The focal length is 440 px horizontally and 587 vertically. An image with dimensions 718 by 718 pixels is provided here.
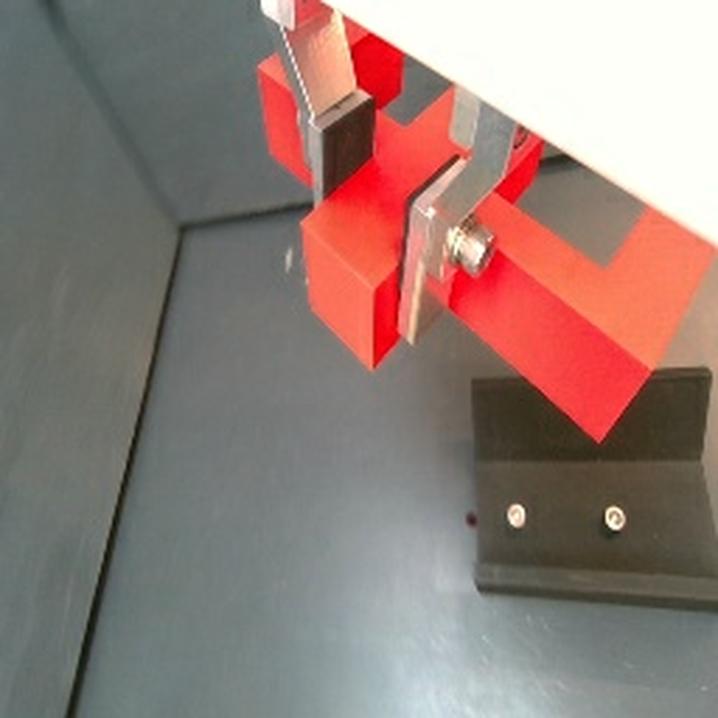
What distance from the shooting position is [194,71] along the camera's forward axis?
0.38 meters

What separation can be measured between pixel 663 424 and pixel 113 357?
1.283 ft

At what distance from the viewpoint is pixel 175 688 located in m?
0.29

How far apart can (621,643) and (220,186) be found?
394 millimetres

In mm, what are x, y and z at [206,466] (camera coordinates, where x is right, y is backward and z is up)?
(-112, -339, -61)

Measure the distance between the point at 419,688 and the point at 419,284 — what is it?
0.649 ft

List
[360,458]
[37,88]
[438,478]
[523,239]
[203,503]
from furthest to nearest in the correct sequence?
[37,88], [203,503], [360,458], [438,478], [523,239]

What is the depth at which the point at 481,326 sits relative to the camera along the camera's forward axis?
0.497 ft

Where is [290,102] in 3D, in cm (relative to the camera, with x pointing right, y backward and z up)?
(-2.4, -17.5, 7.8)

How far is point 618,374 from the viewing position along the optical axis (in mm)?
123

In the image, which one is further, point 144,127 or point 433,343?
point 144,127

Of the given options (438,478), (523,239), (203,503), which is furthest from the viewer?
(203,503)

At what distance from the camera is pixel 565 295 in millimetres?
126

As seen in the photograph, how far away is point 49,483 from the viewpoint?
1.052 ft

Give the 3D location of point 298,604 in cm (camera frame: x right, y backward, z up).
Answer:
(-3.4, -28.4, -11.8)

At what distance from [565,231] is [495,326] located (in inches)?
8.15

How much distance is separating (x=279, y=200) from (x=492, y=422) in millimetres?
241

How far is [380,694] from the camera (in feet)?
0.83

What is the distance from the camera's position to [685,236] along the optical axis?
133mm

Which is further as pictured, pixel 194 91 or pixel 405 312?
pixel 194 91

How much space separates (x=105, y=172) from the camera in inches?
15.65

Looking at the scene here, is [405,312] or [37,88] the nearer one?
[405,312]

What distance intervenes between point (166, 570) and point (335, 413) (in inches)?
5.93
